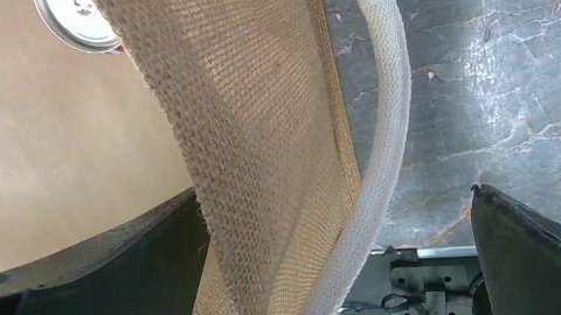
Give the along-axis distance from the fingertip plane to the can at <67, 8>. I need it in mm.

126 mm.

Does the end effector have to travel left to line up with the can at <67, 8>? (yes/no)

Yes.

